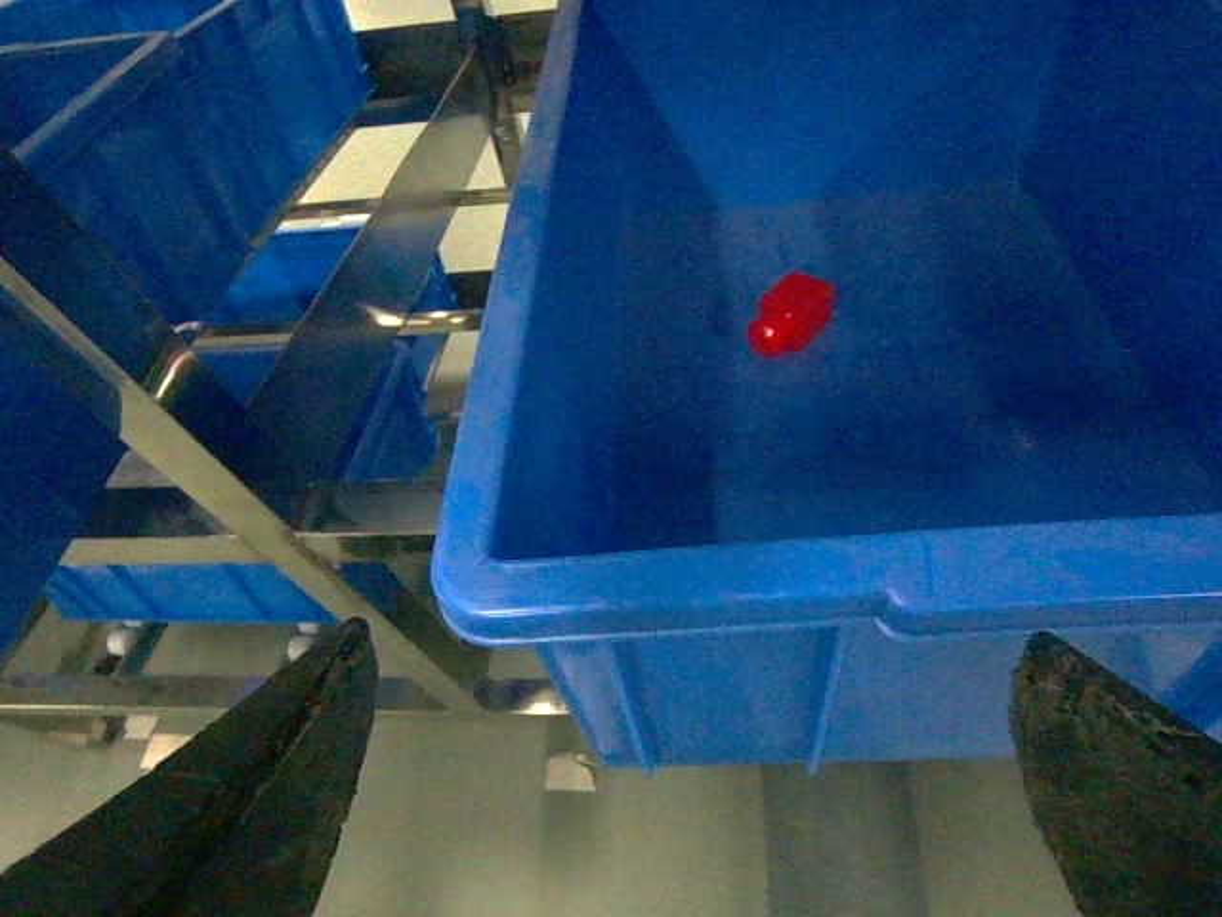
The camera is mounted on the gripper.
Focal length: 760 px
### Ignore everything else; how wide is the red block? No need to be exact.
For the red block, the width is 4 cm.

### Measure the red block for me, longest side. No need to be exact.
The true length of the red block, not its pixel size, is 7 cm.

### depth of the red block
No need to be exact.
In this image, the depth of the red block is roughly 49 cm.

